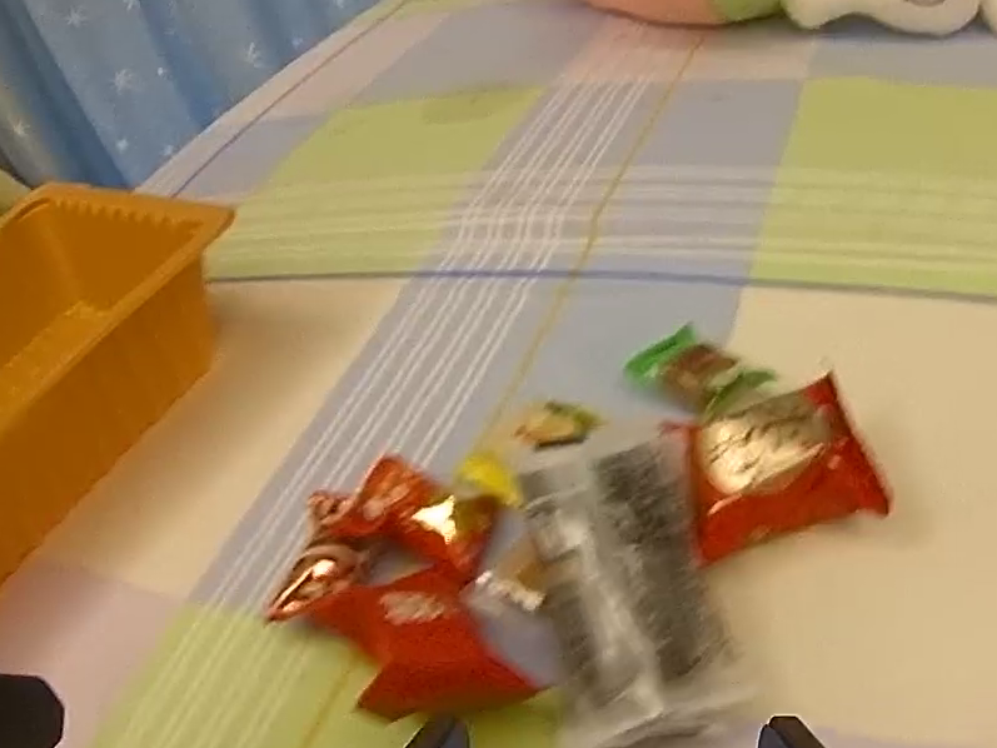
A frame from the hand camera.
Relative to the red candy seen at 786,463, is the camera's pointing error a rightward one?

no

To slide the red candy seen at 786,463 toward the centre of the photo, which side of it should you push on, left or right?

right

